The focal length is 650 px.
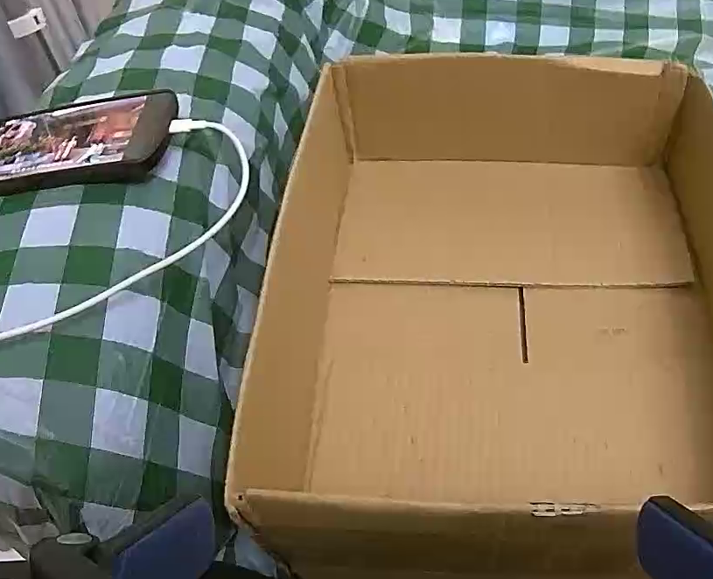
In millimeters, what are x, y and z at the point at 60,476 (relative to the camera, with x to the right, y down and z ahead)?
(-141, 84, 275)

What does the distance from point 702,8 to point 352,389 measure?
572mm

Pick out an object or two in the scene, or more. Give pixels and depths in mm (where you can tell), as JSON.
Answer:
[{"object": "white cable", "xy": [96, 300]}, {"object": "phone", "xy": [66, 157], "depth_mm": 369}]

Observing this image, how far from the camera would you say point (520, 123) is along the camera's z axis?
0.483 meters

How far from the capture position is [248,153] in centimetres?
45.6

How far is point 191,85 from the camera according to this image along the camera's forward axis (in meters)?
0.444

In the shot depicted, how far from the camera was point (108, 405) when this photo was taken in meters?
0.304

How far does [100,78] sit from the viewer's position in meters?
0.439

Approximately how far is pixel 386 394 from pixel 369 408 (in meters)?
0.014

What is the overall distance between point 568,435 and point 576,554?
0.098 meters

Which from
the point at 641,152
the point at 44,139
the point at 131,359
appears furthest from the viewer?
the point at 641,152

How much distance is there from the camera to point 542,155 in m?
0.502

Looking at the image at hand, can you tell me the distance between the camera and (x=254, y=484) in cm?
28.9

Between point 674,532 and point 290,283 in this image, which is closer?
point 674,532

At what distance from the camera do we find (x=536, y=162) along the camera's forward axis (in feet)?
1.664

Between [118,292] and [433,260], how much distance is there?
0.723 feet

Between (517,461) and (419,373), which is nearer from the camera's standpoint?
(517,461)

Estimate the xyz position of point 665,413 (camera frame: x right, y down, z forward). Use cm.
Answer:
(18.4, 7.3, 35.4)
